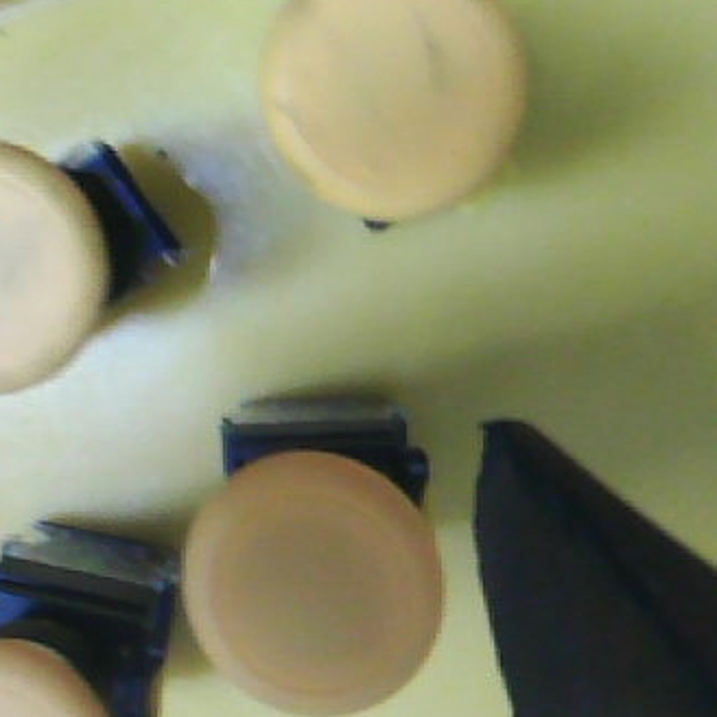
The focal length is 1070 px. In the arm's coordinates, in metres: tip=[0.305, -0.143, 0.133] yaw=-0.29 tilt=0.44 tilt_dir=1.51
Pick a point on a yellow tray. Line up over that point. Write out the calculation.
Yellow tray: at (707, 12)
Where the gripper would land: (271, 459)
Gap right in the picture ≈ 0.086 m
Gap up in the picture ≈ 0.080 m
Picture right, in the arm's axes = (cos(yaw), sin(yaw)) = (cos(-0.29), sin(-0.29)) = (0.958, -0.286)
Picture up, in the arm's axes = (-sin(yaw), cos(yaw)) = (0.286, 0.958)
Move = gap right × picture right + gap up × picture up = 0.086 × (0.958, -0.286) + 0.080 × (0.286, 0.958) = (0.105, 0.052) m
New position = tip + move = (0.305, -0.143) + (0.105, 0.052) = (0.410, -0.091) m
Length of the move = √(0.105² + 0.052²) = 0.117 m
Lined up before the move (within 0.02 m)? 0.117 ≥ 0.02, so no
